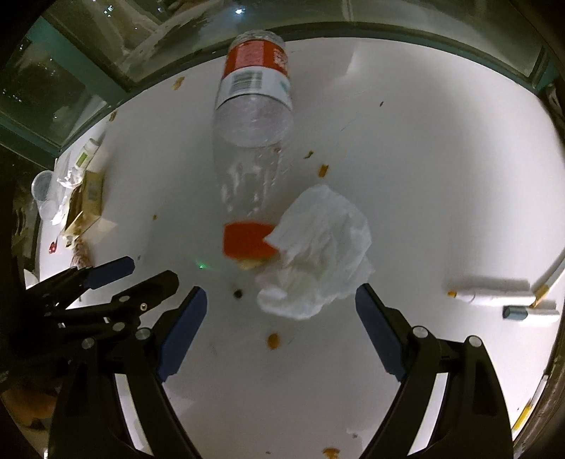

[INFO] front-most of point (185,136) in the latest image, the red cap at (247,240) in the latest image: red cap at (247,240) in the latest image
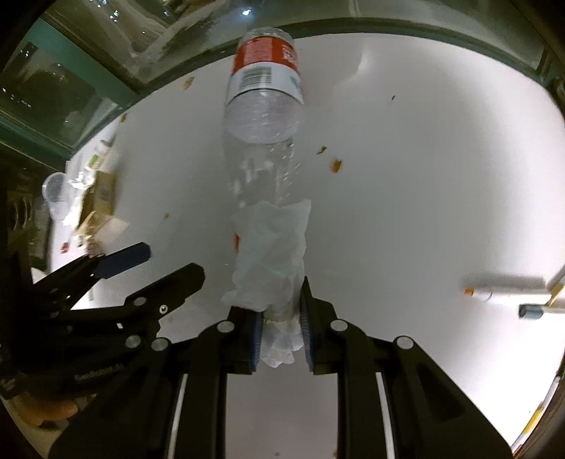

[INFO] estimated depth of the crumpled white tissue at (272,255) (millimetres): 96
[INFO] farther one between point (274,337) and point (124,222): point (124,222)
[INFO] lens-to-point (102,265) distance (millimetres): 128
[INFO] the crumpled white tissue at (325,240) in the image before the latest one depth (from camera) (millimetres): 135
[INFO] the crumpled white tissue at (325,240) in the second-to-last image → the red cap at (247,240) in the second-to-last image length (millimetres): 50
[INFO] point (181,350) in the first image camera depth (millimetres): 76
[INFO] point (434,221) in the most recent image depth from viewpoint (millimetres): 123
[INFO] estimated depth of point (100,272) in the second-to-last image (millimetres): 143
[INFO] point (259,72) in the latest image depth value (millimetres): 128
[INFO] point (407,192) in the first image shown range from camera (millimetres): 139
